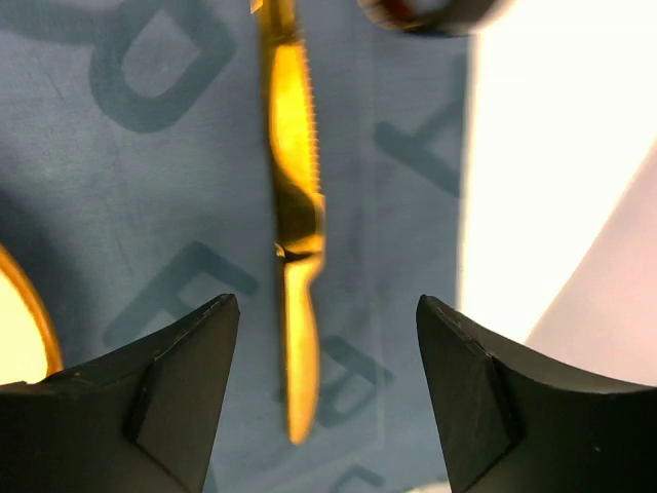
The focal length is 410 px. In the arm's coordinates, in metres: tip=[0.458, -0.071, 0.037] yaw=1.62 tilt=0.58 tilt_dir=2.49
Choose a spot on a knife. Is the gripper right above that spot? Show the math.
Knife: at (293, 227)
Going straight down, the gripper lands at: (305, 276)
Offset right in the picture ≈ -0.004 m
Offset up in the picture ≈ 0.021 m
Picture right, in the arm's axes = (cos(yaw), sin(yaw)) = (cos(1.62), sin(1.62)) = (-0.049, 0.999)
Picture up, in the arm's axes = (-sin(yaw), cos(yaw)) = (-0.999, -0.049)
Move = offset right × picture right + offset up × picture up = -0.004 × (-0.049, 0.999) + 0.021 × (-0.999, -0.049) = (-0.021, -0.005) m
Target = tip + move = (0.458, -0.071) + (-0.021, -0.005) = (0.437, -0.076) m
Distance to move = √((-0.021)² + (-0.005)²) = 0.022 m
Lined up (within 0.02 m)? 0.022 ≥ 0.02, so no
